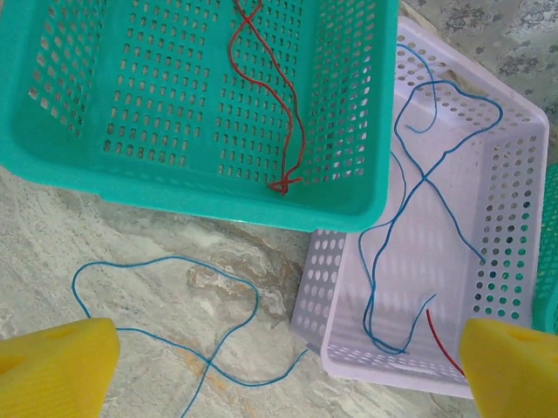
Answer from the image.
**Let me check the distance from point (271, 117) to point (351, 146). In inches, please. No need to be exact. Format: JSON**
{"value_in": 4}

**How far is point (271, 117) from where the picture was taken? In inches, please. No need to be exact. Format: JSON**
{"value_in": 14}

**need distance point (173, 405) to point (442, 236)
In inches, please. No need to be exact. Format: JSON**
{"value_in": 14}

**Who is nearer to the camera, point (305, 34) or point (74, 380)? Format: JSON**
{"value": "point (74, 380)"}

**What distance is there between point (60, 82) and point (305, 34)? In inches, please. No need to be exact. Format: JSON**
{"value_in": 10}

**Find the depth of point (351, 146). In inches, please. No need to be exact. Format: JSON**
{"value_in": 12}

**Check: point (173, 405) nearer than 15 inches to camera? Format: JSON**
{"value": true}

**Please tell me the depth of point (442, 236) as seen from the camera. In inches, please. No need to be exact. Format: JSON**
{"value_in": 17}

